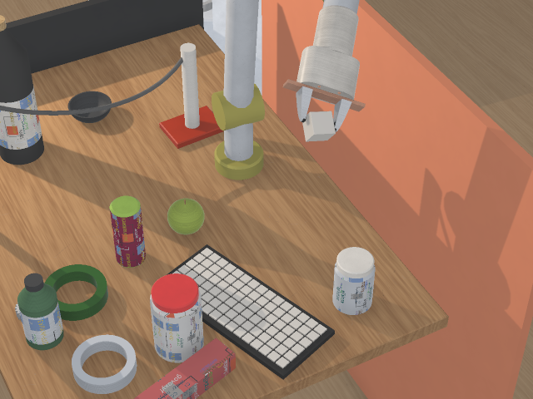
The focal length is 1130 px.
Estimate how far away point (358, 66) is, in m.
1.777
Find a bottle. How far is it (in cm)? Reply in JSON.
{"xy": [40, 313], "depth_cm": 182.0}
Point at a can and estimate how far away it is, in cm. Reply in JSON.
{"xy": [127, 231], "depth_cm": 195.1}
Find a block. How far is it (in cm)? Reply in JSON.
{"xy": [319, 126], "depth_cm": 172.6}
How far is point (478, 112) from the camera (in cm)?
198.2
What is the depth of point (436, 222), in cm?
222.9
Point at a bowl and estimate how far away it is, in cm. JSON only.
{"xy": [90, 101], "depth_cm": 234.8}
